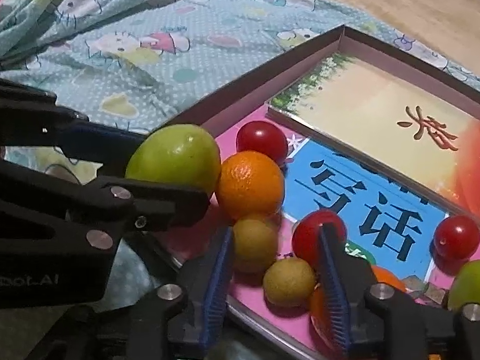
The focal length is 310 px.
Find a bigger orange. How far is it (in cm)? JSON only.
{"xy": [252, 182], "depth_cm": 15.0}
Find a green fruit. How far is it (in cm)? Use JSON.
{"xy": [181, 154], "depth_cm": 12.7}
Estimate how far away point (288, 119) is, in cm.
22.6
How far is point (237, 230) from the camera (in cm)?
13.9
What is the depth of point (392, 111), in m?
0.251
